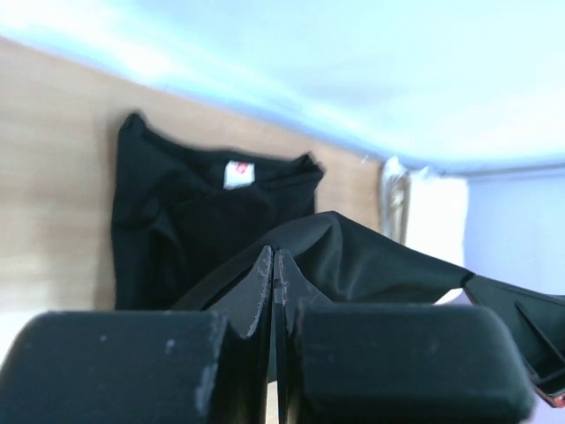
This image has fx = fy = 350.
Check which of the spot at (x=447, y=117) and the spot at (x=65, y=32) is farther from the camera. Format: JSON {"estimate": "spot at (x=447, y=117)"}
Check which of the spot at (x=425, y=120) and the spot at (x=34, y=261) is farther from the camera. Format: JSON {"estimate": "spot at (x=425, y=120)"}
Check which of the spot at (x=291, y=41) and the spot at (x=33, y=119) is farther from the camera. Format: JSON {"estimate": "spot at (x=291, y=41)"}
